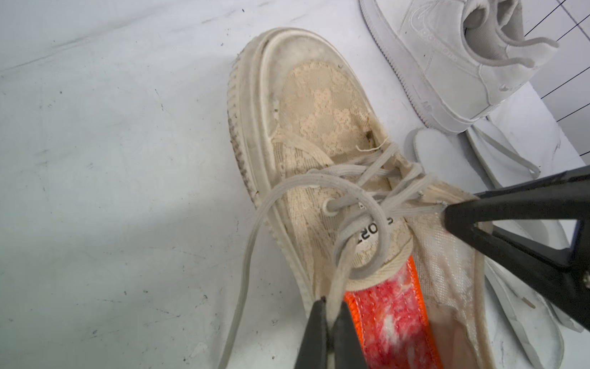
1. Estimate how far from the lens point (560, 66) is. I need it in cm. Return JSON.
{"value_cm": 44.2}
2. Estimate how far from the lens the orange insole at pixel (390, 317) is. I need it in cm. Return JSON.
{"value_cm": 13.9}
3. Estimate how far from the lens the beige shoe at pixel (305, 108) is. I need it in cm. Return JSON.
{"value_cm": 14.9}
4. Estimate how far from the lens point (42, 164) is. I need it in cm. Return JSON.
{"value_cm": 17.0}
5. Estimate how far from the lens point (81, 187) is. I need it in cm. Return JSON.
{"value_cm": 17.1}
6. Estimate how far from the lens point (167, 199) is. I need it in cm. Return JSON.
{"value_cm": 18.2}
